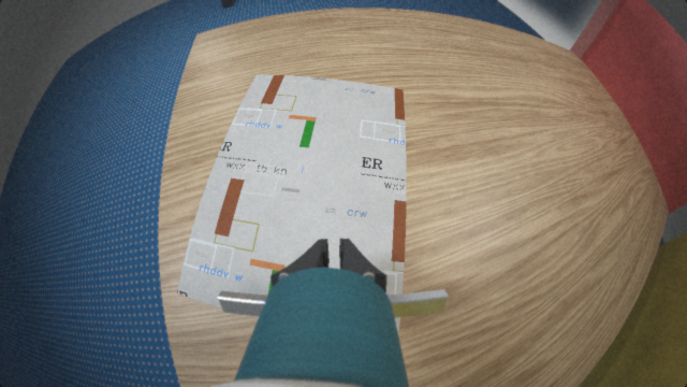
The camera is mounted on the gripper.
1. Need depth of the spot at 430,156 from the camera.
roughly 26.6cm
2. Give me the depth of the spot at 461,177.
roughly 25.7cm
3. What's the depth of the spot at 186,214 in this frame?
roughly 21.7cm
4. Identify the one closer to the camera: the spot at 580,197 or the spot at 100,261.
the spot at 580,197
5. Tell me how far into the scene the spot at 245,55 sits, measured from the camera.
roughly 33.1cm
